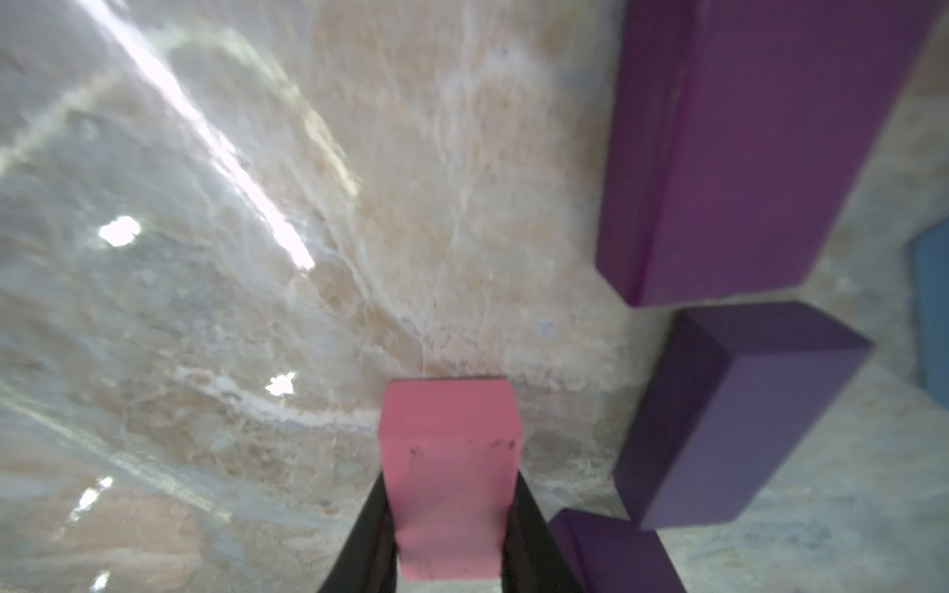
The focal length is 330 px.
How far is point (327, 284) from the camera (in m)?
0.065
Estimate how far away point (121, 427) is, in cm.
8.0
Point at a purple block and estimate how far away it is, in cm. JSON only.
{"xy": [756, 367], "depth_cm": 6.2}
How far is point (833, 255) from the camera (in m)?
0.071
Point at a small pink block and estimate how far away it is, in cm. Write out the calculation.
Pixel: (450, 427)
Opposite edges: (384, 481), (516, 478)
Apparent span = √((516 - 384)² + (481 - 478)²) = 132 px
Physical span ≈ 2.8 cm
Distance = focal length · physical span / apparent span = 330 · 2.8 / 132 = 7.0 cm
